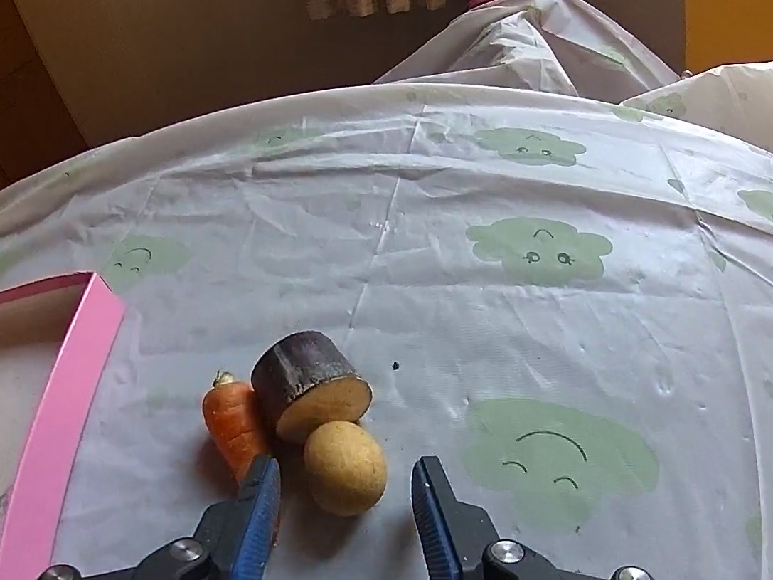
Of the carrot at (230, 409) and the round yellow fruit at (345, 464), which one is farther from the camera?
The carrot is the farther one.
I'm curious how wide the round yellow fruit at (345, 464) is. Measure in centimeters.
roughly 2.2 centimeters
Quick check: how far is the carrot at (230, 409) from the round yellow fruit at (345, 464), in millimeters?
Roughly 45 millimeters.
